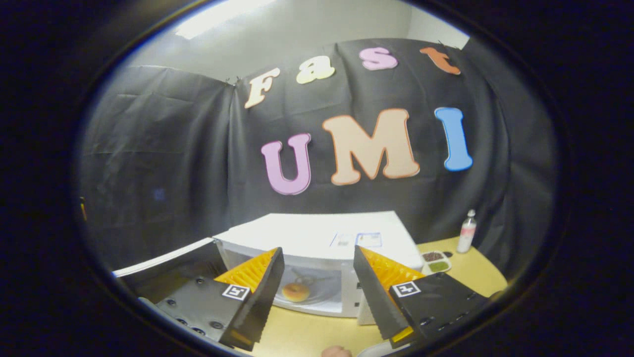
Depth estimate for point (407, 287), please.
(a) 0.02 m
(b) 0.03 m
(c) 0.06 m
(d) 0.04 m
c
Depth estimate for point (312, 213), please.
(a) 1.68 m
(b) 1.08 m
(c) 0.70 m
c
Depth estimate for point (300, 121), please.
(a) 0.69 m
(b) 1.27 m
a
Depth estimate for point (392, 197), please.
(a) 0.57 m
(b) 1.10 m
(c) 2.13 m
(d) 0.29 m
a
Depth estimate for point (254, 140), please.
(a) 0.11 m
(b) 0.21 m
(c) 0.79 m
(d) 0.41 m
c
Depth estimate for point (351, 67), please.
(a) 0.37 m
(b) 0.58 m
b
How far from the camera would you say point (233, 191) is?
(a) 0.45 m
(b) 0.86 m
b
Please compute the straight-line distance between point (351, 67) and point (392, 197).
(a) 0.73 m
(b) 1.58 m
a
